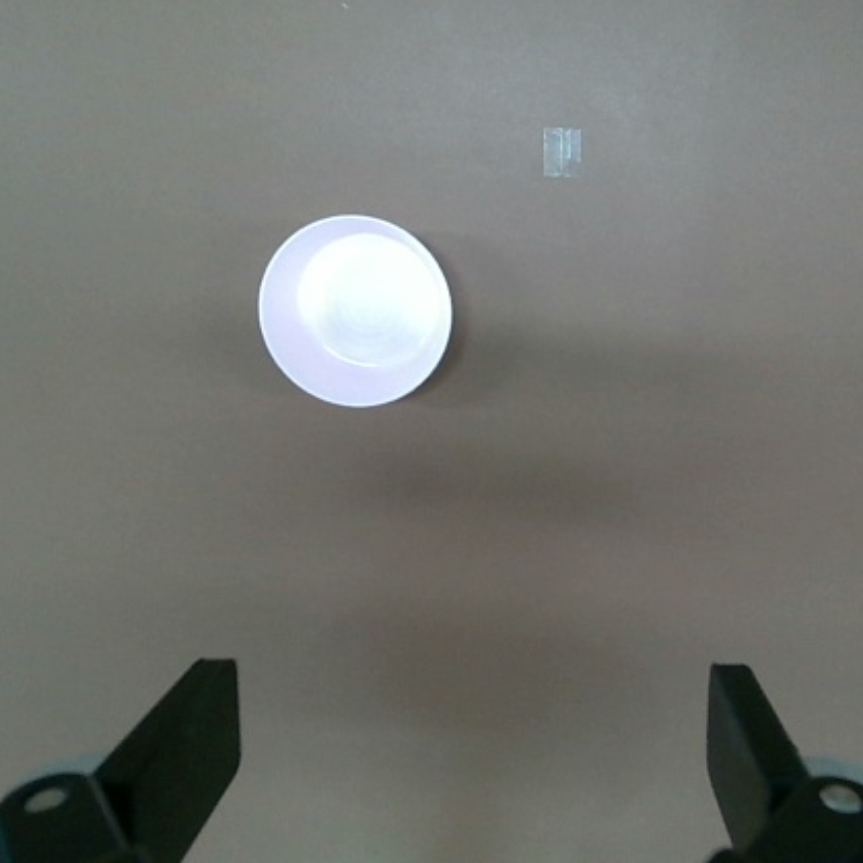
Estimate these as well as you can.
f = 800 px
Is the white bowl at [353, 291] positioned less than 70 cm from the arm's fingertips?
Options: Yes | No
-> Yes
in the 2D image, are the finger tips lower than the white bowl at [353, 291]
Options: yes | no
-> yes
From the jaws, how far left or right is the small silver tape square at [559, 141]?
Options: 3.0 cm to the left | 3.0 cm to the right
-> 3.0 cm to the right
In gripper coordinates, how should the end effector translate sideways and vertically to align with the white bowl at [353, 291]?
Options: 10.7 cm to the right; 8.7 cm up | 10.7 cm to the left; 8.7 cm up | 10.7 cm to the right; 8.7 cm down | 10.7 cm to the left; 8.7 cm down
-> 10.7 cm to the left; 8.7 cm up
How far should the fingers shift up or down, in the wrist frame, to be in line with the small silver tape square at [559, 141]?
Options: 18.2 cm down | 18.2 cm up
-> 18.2 cm up
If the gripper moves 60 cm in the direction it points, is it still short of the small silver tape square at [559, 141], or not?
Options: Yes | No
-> No
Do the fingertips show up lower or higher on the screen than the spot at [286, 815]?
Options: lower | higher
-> higher
